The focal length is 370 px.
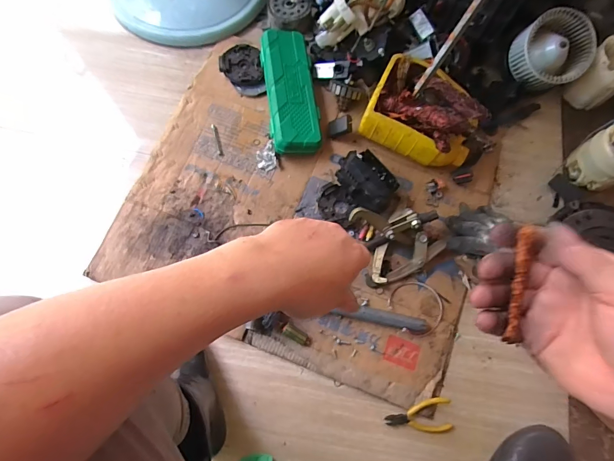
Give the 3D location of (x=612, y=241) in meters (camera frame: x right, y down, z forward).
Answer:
(0.613, 0.023, 0.743)

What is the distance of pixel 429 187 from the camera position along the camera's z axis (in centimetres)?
77.0

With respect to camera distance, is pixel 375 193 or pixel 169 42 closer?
pixel 375 193

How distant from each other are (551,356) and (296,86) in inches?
27.06

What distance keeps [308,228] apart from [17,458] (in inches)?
8.34

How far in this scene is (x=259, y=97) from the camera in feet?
2.762

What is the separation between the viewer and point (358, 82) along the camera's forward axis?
82.5 cm

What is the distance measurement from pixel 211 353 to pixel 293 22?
736mm

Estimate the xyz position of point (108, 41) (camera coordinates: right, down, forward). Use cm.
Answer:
(-48.1, -45.5, 89.4)

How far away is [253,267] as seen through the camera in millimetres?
240

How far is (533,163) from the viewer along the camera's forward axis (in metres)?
0.816

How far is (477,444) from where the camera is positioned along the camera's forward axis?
0.648 m

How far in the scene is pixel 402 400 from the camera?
2.165 ft

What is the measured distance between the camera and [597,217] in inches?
28.73

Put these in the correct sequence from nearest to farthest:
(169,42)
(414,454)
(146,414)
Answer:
1. (146,414)
2. (414,454)
3. (169,42)

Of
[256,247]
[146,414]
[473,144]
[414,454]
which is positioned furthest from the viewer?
[473,144]

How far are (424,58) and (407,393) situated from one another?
662 mm

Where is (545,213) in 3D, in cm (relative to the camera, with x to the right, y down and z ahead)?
(49.7, -3.4, 77.3)

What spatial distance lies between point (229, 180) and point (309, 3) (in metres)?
0.467

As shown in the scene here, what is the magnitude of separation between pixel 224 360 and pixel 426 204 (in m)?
0.508

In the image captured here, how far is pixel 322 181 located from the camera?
2.554 ft

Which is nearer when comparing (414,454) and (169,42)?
(414,454)

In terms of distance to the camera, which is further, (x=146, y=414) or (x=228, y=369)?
(x=228, y=369)
